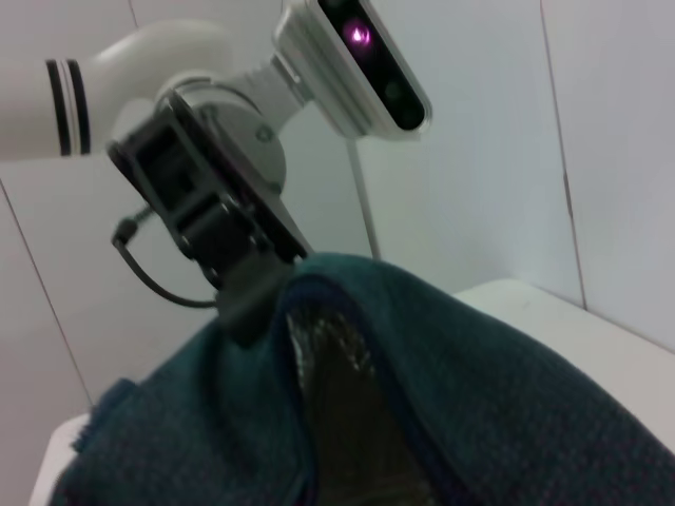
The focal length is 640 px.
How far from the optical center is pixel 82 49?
136.0 cm

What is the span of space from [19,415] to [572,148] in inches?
57.38

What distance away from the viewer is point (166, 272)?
59.59 inches

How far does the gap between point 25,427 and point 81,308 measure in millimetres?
341

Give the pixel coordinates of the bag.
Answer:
(475, 401)

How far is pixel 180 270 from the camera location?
59.72 inches

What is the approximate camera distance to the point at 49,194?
1.421m

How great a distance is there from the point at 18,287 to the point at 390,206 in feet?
2.882

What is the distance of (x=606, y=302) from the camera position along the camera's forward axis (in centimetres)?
64.7

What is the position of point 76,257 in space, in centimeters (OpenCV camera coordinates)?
(-61.3, 0.4, 147.1)

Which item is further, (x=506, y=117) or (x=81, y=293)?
(x=81, y=293)

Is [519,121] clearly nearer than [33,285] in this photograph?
Yes

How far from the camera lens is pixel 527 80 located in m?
0.654

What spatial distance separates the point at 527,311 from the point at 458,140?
0.253 meters

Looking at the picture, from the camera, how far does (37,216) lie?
1.429m

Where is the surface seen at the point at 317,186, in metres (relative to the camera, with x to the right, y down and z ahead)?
(-0.062, -0.165, 1.501)

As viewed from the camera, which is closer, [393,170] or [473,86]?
[473,86]

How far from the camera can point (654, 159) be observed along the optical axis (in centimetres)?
52.2
